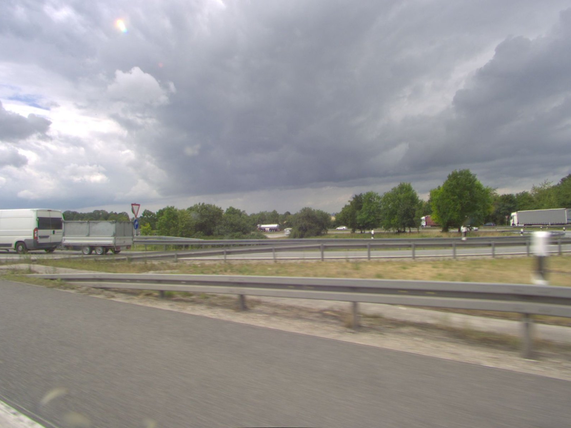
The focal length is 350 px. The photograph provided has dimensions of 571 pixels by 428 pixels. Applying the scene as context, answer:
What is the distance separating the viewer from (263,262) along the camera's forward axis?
14393mm

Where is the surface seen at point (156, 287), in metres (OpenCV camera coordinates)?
(-2.54, 1.39, 6.79)

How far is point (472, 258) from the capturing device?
621 inches

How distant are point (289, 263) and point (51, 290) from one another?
7942 millimetres

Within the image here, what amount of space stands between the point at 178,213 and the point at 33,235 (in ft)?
200

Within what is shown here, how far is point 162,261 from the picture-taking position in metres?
14.2

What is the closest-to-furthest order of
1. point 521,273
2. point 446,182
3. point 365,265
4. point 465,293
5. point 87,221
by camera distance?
point 465,293 → point 521,273 → point 365,265 → point 87,221 → point 446,182

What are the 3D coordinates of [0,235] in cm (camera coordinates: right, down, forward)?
(-1581, 113, 1899)

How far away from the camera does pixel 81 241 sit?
60.3ft

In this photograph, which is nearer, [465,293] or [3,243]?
[465,293]

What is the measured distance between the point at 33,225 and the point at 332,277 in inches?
682

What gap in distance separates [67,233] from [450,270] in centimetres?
2005

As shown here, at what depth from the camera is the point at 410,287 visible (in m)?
8.89

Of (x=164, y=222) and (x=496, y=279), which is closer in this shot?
(x=496, y=279)

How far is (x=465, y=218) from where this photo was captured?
2663 inches

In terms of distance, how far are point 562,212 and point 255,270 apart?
87909 millimetres

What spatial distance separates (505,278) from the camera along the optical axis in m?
10.1

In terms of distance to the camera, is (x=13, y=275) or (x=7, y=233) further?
(x=7, y=233)

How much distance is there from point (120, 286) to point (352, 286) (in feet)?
18.2

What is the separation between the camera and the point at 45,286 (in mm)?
8082

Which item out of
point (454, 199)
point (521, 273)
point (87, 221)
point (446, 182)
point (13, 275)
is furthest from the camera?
point (446, 182)

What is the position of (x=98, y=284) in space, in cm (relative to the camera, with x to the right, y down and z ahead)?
(-424, 154, 779)

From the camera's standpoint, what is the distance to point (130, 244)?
18.7 m
